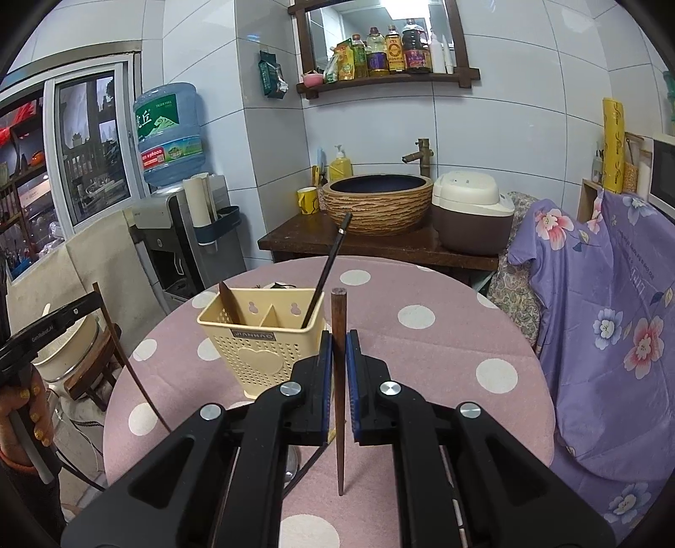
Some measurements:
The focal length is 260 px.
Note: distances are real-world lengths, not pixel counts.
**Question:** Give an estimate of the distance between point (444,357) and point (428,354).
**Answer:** Approx. 2.6 centimetres

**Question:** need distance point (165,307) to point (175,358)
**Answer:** Approx. 79.2 centimetres

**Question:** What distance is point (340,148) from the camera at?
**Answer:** Approx. 108.1 centimetres

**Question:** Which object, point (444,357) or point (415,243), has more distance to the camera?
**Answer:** Point (415,243)

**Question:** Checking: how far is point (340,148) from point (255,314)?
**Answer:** Approx. 98.1 centimetres

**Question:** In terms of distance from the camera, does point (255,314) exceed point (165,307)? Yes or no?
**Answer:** No

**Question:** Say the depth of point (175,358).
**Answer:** Approx. 41.7 centimetres

